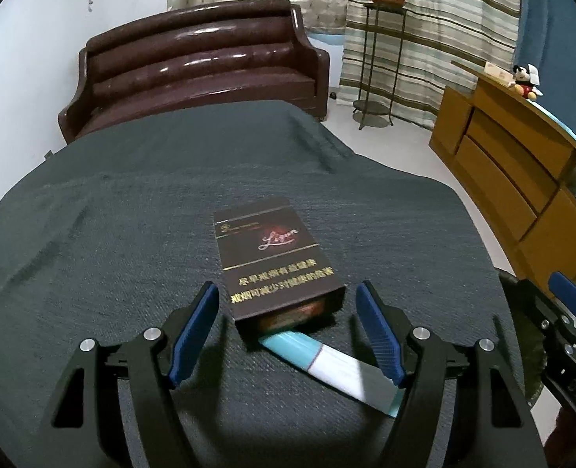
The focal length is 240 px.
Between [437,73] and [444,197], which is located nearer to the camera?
[444,197]

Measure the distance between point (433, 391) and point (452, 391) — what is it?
0.299 ft

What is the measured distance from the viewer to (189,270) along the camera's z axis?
6.07 inches

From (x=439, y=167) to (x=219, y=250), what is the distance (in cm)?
154.4

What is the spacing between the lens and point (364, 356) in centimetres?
12.0

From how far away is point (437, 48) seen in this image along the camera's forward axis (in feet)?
3.596

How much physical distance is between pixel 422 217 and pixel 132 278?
0.234 m

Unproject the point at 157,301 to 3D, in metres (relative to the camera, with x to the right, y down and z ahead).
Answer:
(-0.085, 0.045, 0.138)

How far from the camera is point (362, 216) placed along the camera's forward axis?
18.5 centimetres

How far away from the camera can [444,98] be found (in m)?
1.096

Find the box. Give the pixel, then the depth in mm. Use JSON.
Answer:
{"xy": [274, 263], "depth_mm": 125}

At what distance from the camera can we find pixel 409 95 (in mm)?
1492

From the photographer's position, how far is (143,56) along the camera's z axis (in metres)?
1.206

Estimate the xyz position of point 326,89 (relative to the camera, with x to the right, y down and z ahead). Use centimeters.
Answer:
(25.6, -96.3, 140.2)

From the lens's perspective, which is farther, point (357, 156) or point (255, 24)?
point (255, 24)

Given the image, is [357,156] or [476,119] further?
[476,119]

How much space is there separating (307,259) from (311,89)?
1.582 metres

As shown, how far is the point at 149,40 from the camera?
1.148 metres
